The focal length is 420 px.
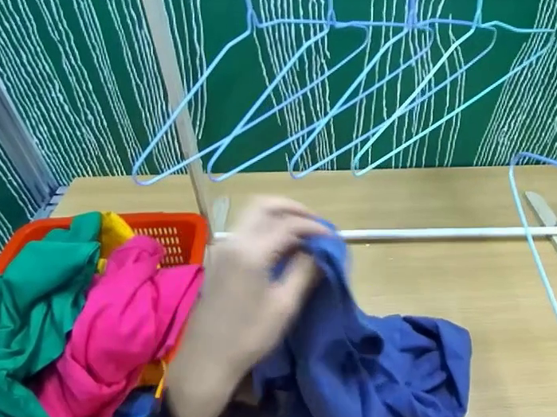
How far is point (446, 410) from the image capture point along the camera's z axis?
45.7 centimetres

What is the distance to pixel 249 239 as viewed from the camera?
0.293 metres

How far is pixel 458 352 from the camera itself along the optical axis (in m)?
0.475

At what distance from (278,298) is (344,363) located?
238 mm

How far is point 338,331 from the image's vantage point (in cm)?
38.0

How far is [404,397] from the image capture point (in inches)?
18.26

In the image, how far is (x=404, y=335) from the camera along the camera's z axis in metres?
0.509

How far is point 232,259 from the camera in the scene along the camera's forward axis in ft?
0.939

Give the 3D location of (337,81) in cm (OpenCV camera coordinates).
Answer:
(10.6, -22.7, 74.4)

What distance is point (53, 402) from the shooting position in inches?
17.75

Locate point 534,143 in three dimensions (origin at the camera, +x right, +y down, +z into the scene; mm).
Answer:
(523, -133, 811)

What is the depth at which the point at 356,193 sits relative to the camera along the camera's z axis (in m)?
0.828

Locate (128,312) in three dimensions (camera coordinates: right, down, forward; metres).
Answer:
(-0.153, 0.107, 0.451)
